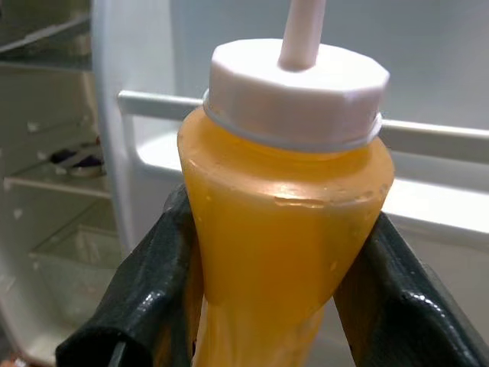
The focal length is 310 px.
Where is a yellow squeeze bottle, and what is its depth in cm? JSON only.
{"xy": [287, 168], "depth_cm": 5.6}
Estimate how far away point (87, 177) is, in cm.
57.2
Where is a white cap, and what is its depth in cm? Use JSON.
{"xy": [298, 93], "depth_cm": 5.3}
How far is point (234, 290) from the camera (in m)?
0.068
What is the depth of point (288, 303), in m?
0.069
